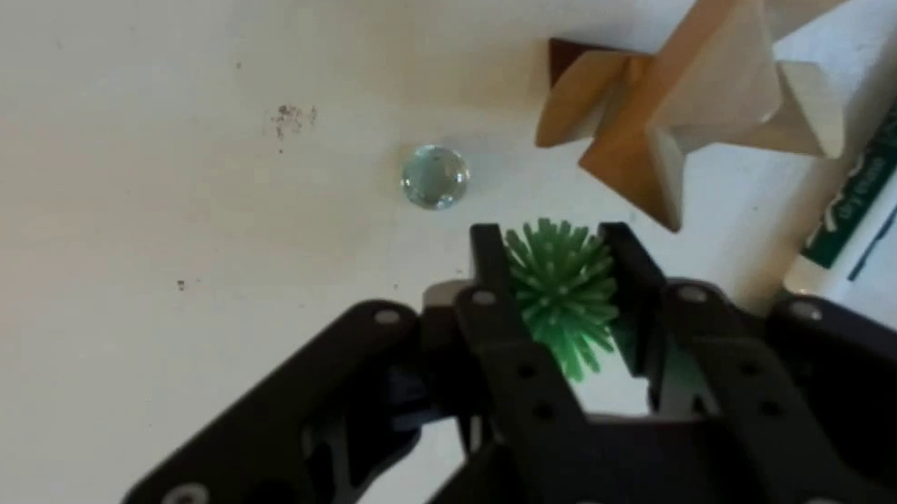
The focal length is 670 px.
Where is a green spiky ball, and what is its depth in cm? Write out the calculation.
Position in the image: (565, 294)
Edges: (552, 219), (581, 380)
Apparent size = √((581 - 552)² + (380 - 219)²) = 164 px
Physical size ≈ 3.9 cm
Depth = focal length · physical size / apparent size = 670 · 3.9 / 164 = 15.9 cm
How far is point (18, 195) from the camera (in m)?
0.194
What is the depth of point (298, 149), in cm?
19.5
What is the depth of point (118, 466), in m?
0.222
